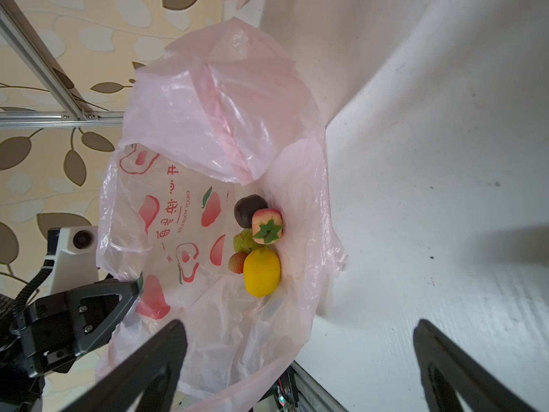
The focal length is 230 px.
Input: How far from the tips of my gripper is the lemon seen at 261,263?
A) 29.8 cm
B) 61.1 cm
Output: A) 29.8 cm
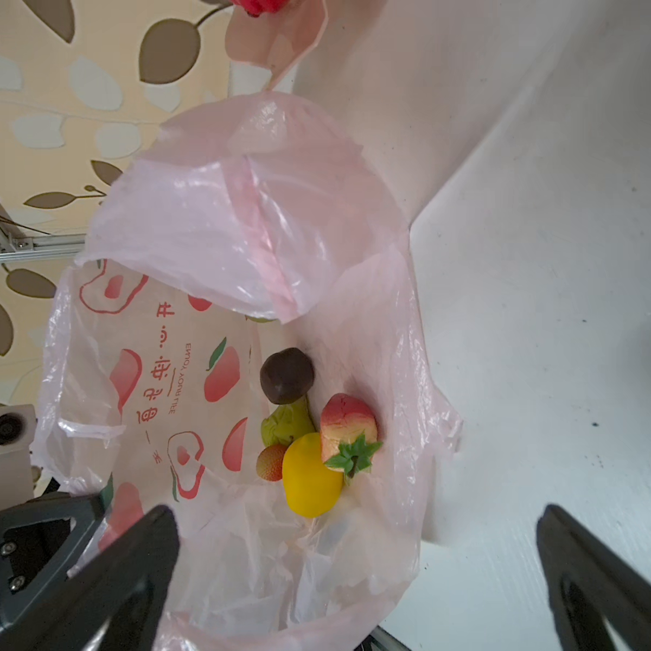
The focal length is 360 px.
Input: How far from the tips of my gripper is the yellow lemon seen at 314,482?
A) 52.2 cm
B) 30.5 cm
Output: B) 30.5 cm
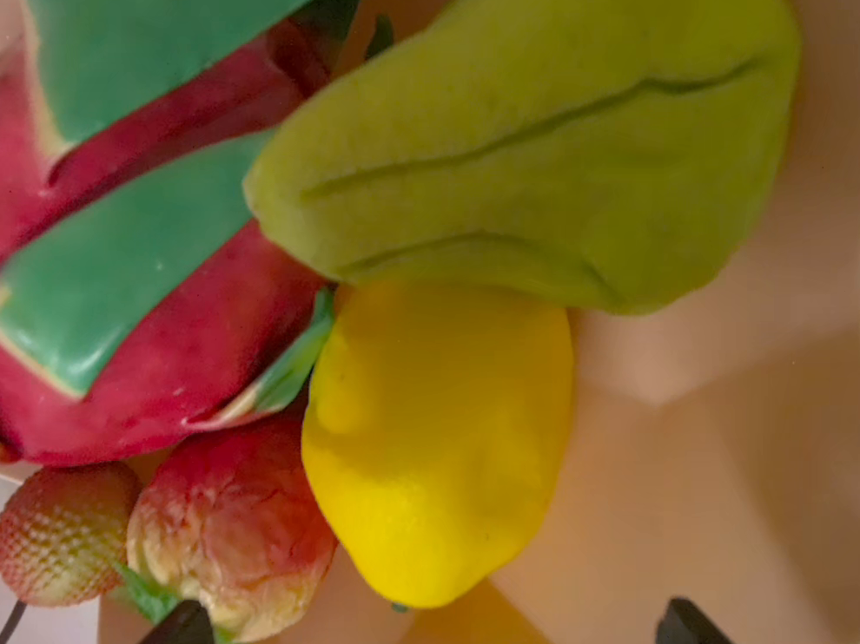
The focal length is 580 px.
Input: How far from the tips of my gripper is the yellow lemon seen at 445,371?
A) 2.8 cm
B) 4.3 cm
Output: B) 4.3 cm
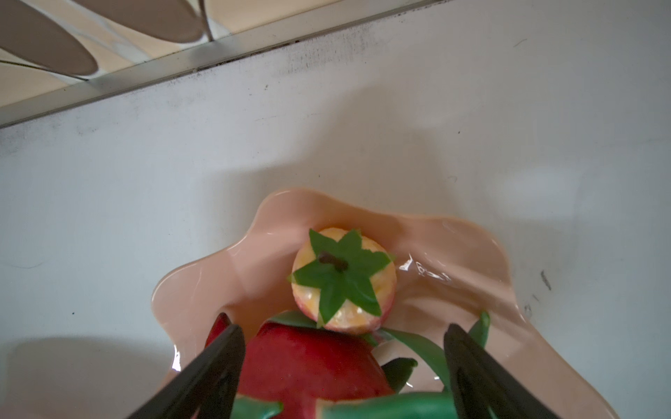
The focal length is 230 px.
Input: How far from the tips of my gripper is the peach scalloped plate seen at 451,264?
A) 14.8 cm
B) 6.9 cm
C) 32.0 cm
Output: B) 6.9 cm
